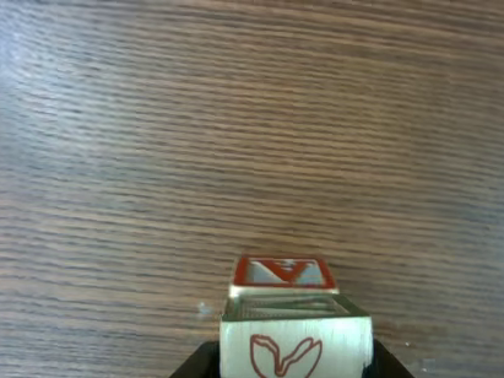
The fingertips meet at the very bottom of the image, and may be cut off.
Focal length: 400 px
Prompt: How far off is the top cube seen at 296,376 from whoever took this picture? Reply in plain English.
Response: 3.3 inches from the camera.

